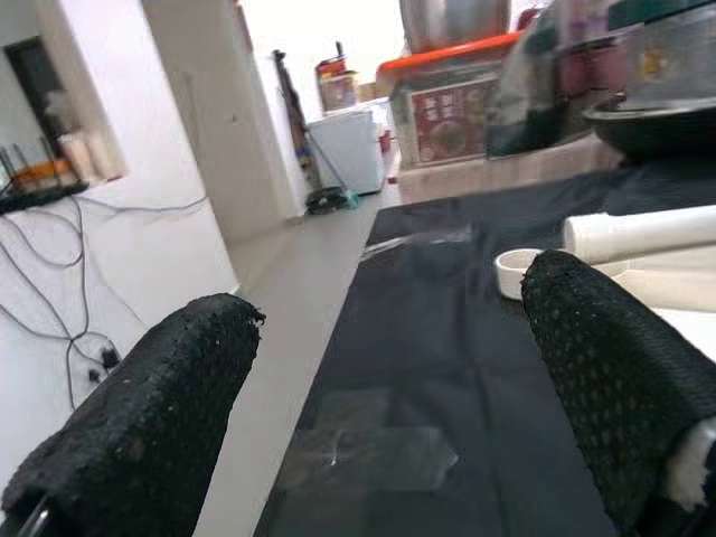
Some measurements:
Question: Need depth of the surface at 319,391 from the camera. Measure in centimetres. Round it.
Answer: about 42 centimetres

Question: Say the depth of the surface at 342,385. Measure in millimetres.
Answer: about 418 millimetres

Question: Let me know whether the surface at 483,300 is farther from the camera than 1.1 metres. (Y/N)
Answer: N

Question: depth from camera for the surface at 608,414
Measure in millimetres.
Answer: about 69 millimetres

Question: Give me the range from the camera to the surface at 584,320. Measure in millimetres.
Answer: about 78 millimetres

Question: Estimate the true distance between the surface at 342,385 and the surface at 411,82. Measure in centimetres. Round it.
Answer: about 95 centimetres

